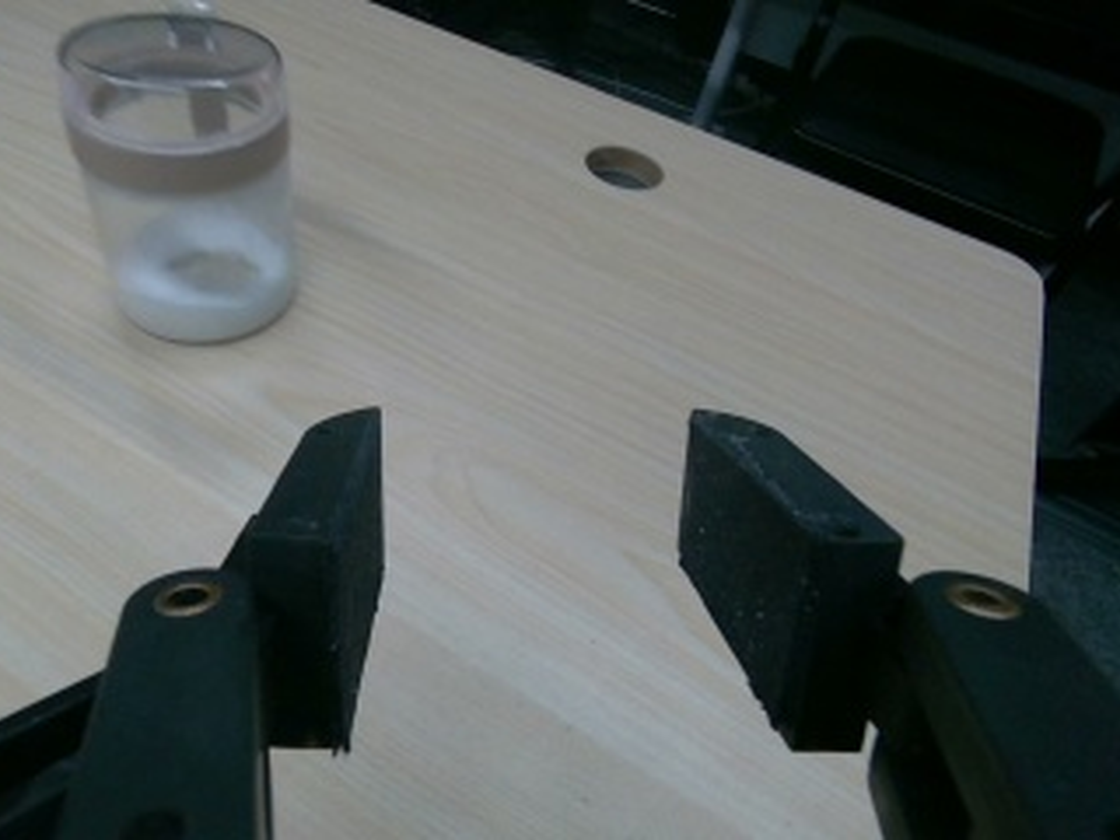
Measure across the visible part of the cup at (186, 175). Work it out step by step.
Actual span ~ 7.3 cm
Edges: (88, 195), (287, 155)
Apparent span = sqrt((287 - 88)**2 + (195 - 155)**2) = 203 px
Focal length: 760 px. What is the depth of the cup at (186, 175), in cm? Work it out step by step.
Distance = focal length * actual span / apparent span = 760 * 7.3 / 203 = 27.3 cm
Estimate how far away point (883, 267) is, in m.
0.434
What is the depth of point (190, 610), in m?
0.065
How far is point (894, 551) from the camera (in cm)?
7.0
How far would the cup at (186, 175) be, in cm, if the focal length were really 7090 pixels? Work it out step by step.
Distance = focal length * actual span / apparent span = 7090 * 7.3 / 203 = 255.0 cm
